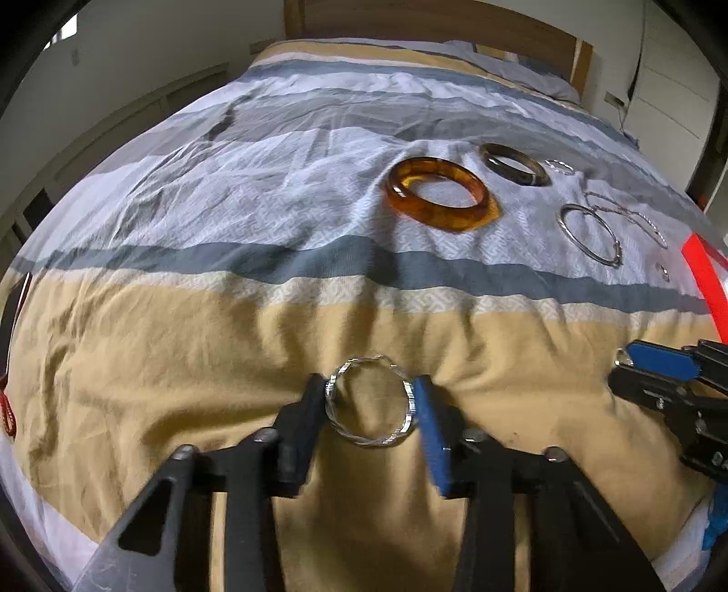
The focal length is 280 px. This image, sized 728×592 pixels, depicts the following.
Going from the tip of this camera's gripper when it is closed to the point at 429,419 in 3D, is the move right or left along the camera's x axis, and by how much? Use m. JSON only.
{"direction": "right", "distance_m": 0.020}

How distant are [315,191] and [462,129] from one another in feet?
0.754

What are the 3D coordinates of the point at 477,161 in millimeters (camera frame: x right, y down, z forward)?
(101, -140, 223)

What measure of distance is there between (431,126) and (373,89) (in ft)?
0.797

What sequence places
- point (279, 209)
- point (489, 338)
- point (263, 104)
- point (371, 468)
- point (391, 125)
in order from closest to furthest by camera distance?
point (371, 468), point (489, 338), point (279, 209), point (391, 125), point (263, 104)

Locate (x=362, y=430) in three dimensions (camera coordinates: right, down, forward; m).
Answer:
(-0.003, 0.044, 0.097)

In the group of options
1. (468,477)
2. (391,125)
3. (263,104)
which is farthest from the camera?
(263,104)

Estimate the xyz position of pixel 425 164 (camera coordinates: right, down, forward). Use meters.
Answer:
(0.043, -0.113, 0.194)

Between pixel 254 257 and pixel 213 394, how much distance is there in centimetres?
7.5

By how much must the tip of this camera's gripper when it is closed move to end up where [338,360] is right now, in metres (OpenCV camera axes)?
(-0.012, -0.015, -0.020)

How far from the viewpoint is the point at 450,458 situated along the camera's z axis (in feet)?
0.231

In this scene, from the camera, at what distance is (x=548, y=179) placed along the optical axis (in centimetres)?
21.9

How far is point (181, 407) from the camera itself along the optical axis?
0.097 meters

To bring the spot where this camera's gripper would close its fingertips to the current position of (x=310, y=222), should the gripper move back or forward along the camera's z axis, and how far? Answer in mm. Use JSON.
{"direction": "forward", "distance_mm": 25}

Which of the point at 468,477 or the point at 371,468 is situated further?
the point at 371,468

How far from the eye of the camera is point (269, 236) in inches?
5.87

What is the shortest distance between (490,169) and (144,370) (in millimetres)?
293

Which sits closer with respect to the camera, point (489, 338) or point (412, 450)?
point (412, 450)

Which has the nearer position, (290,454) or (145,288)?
(290,454)

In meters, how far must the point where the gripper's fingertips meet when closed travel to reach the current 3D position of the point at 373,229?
0.083

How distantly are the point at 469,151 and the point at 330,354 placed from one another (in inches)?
9.61

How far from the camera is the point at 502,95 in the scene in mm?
550

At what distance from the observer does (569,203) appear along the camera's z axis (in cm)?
19.6

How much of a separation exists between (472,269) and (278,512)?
0.146 meters

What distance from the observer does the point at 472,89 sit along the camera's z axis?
0.531 m

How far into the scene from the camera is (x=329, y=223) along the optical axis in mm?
155

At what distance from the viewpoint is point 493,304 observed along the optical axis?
0.129 m
